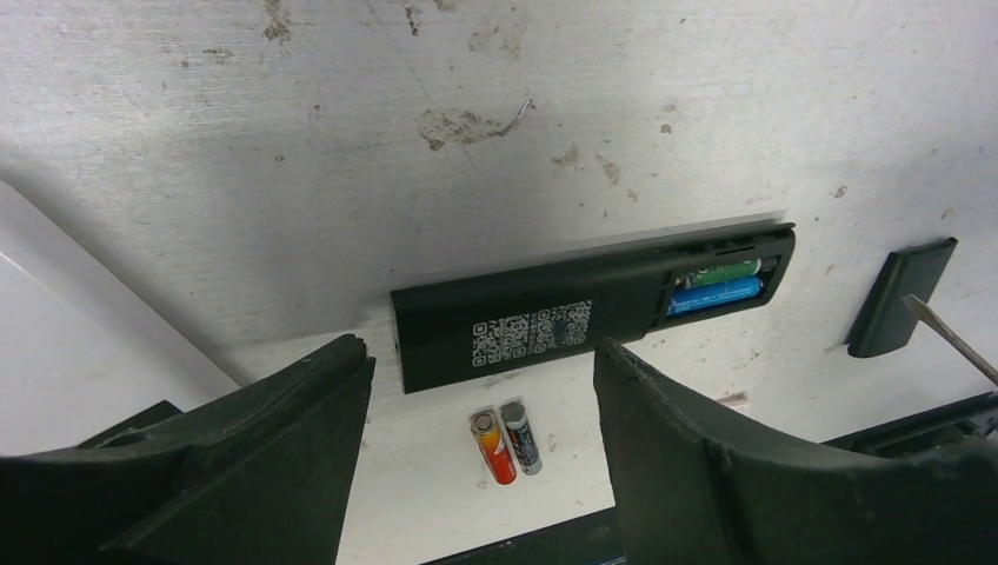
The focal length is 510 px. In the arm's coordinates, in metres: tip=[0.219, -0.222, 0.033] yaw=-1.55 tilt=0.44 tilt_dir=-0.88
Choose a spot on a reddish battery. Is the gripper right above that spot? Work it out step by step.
Reddish battery: at (486, 430)
Where the gripper would land: (471, 330)
Error right in the picture ≈ 0.007 m
Error up in the picture ≈ -0.059 m
Picture right, in the arm's axes = (cos(yaw), sin(yaw)) = (cos(-1.55), sin(-1.55)) = (0.021, -1.000)
Picture up, in the arm's axes = (-sin(yaw), cos(yaw)) = (1.000, 0.021)
Move = error right · picture right + error up · picture up = 0.007 · (0.021, -1.000) + (-0.059) · (1.000, 0.021) = (-0.059, -0.008) m
Target = tip + move = (0.219, -0.222) + (-0.059, -0.008) = (0.160, -0.230) m
Distance to move = √((-0.059)² + (-0.008)²) = 0.060 m
Lined up (within 0.02 m)? 0.060 ≥ 0.02, so no
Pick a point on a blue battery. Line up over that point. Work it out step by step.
Blue battery: at (712, 294)
Where the gripper would land: (471, 330)
Error right in the picture ≈ 0.095 m
Error up in the picture ≈ -0.011 m (as if seen from straight overhead; perspective puts the point's pixel above the landing spot)
Picture right, in the arm's axes = (cos(yaw), sin(yaw)) = (cos(-1.55), sin(-1.55)) = (0.021, -1.000)
Picture up, in the arm's axes = (-sin(yaw), cos(yaw)) = (1.000, 0.021)
Move = error right · picture right + error up · picture up = 0.095 · (0.021, -1.000) + (-0.011) · (1.000, 0.021) = (-0.009, -0.095) m
Target = tip + move = (0.219, -0.222) + (-0.009, -0.095) = (0.210, -0.317) m
Distance to move = √((-0.009)² + (-0.095)²) = 0.095 m
Lined up to begin with (within 0.02 m)? 0.095 ≥ 0.02, so no
